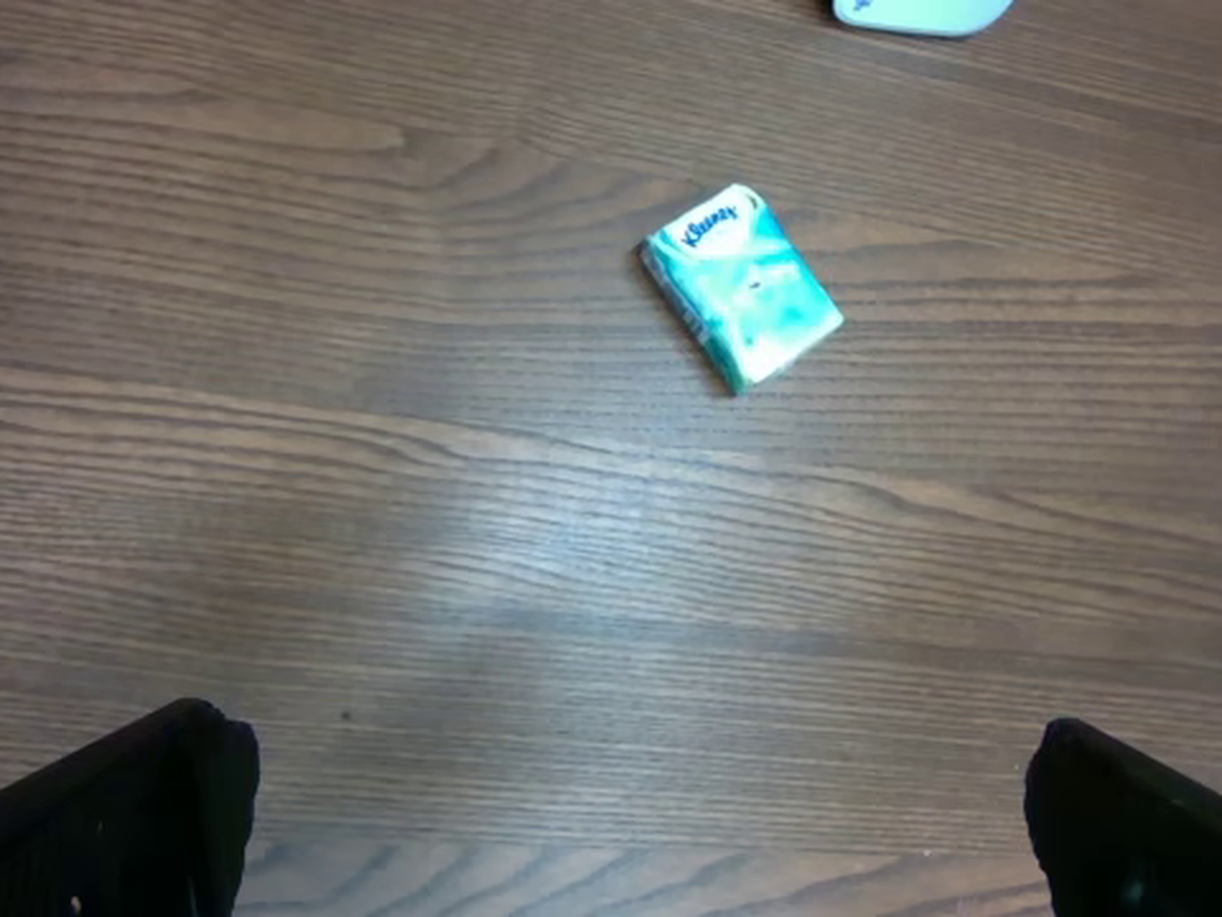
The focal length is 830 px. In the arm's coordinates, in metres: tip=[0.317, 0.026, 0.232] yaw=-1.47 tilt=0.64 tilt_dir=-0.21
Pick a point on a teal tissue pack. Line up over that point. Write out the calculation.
Teal tissue pack: at (752, 304)
Going straight down, the gripper lands at: (496, 634)
Error right in the picture ~ 0.096 m
Error up in the picture ~ 0.133 m
Picture right, in the arm's axes = (cos(yaw), sin(yaw)) = (cos(-1.47), sin(-1.47)) = (0.101, -0.995)
Picture up, in the arm's axes = (-sin(yaw), cos(yaw)) = (0.995, 0.101)
Move = error right * picture right + error up * picture up = 0.096 * (0.101, -0.995) + 0.133 * (0.995, 0.101) = (0.142, -0.082) m
Target = tip + move = (0.317, 0.026) + (0.142, -0.082) = (0.459, -0.056) m
Distance to move = sqrt(0.142**2 + (-0.082)**2) = 0.164 m
Lined up before moving (within 0.02 m)? 0.164 >= 0.02, so no
